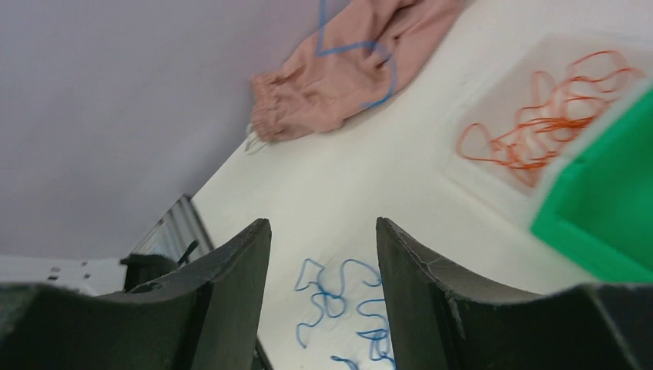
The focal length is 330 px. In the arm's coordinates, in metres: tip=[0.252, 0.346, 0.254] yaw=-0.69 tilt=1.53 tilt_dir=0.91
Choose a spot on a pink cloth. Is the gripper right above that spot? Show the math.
Pink cloth: pixel (311, 94)
Going straight down, the gripper lands at: (451, 332)
Error right in the picture ≈ -0.136 m
Error up in the picture ≈ 0.382 m
Picture right, in the arm's axes = (cos(yaw), sin(yaw)) = (cos(-0.69), sin(-0.69)) = (0.771, -0.637)
Picture up, in the arm's axes = (-sin(yaw), cos(yaw)) = (0.637, 0.771)
Move = error right × picture right + error up × picture up = -0.136 × (0.771, -0.637) + 0.382 × (0.637, 0.771) = (0.138, 0.381) m
Target = tip + move = (0.252, 0.346) + (0.138, 0.381) = (0.390, 0.727) m
Length of the move = √(0.138² + 0.381²) = 0.405 m
Lined up (within 0.02 m)? 0.405 ≥ 0.02, so no
